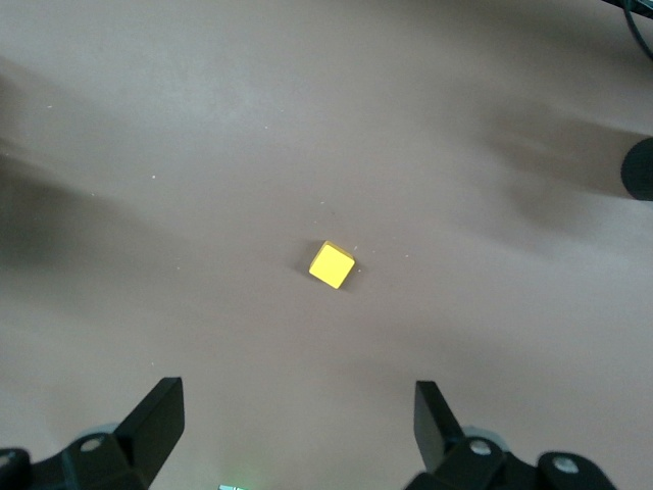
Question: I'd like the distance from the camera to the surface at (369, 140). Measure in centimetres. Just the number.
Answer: 59.9

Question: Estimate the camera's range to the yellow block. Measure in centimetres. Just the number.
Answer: 57.8

